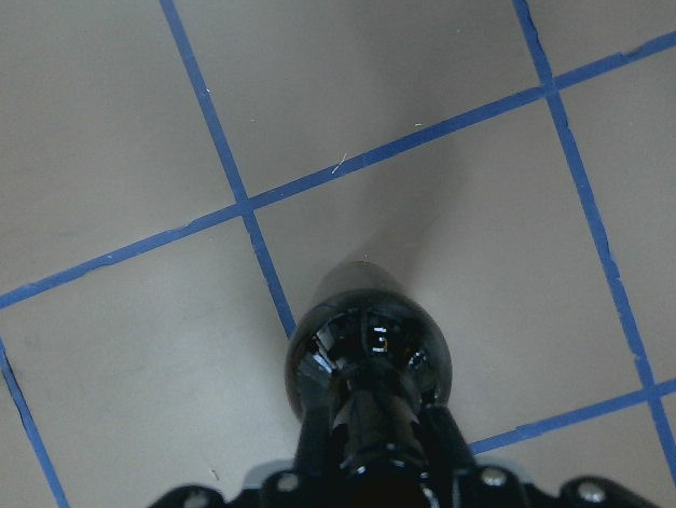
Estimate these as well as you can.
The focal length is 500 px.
### What distance separates pixel column 85, row 362 from the camera? [inches]
approximately 16.3 inches

### Pixel column 492, row 289 closer than pixel column 293, row 341? Reply YES or NO.
NO

### Tell me the distance from the camera to pixel column 54, row 30. [inches]
approximately 15.3 inches

### please estimate depth for pixel column 271, row 162
[inches]
approximately 15.0 inches

### How much distance separates the camera from pixel column 293, row 33? [inches]
approximately 14.6 inches

### Tell me if pixel column 643, row 379 is beyond 30 inches from the camera. Reply YES or NO.
NO

### Give an estimate of the distance between pixel column 293, row 341 and pixel column 54, row 30. [inches]
approximately 13.3 inches

